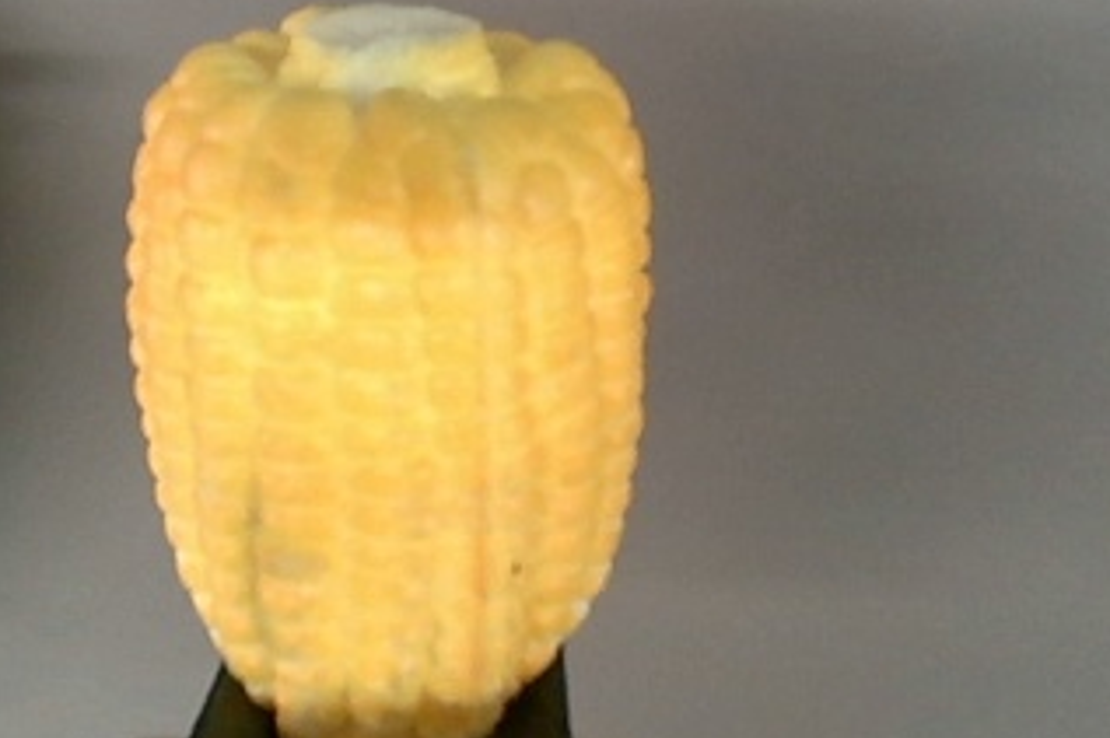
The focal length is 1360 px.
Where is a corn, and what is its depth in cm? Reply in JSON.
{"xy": [390, 218], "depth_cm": 11.4}
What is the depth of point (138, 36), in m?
0.374
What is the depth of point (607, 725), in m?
0.452
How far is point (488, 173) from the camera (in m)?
0.118
